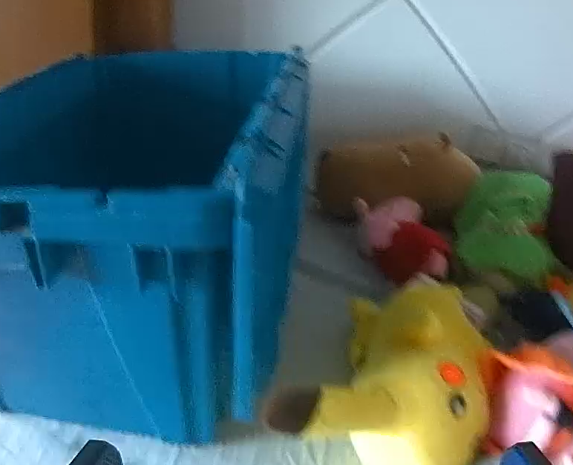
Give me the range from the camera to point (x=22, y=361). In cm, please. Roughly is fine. 38 cm
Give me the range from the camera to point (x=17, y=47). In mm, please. 760 mm
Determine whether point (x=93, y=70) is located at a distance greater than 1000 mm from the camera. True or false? false
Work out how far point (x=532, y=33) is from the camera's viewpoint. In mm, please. 769 mm
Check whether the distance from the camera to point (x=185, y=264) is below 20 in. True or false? true
